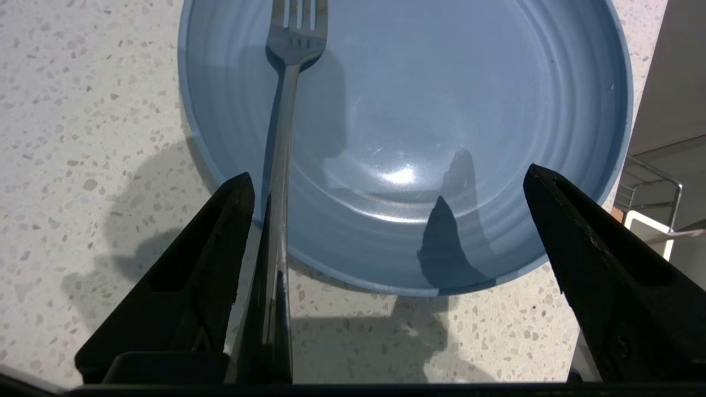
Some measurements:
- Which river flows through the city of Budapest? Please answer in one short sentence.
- The Danube flows through Budapest.
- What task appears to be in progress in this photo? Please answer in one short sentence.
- The gripper appears to be handling tableware on a countertop.
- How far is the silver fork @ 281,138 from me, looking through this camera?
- Around 141 mm.
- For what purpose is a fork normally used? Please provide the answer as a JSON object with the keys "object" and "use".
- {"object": "fork", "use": "picking up and eating food"}
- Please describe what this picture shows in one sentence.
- The picture shows a metal fork lying across a blue plate on a speckled countertop, with the black fingers of a gripper in the foreground.
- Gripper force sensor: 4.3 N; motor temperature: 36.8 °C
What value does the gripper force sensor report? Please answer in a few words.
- 4.3 N
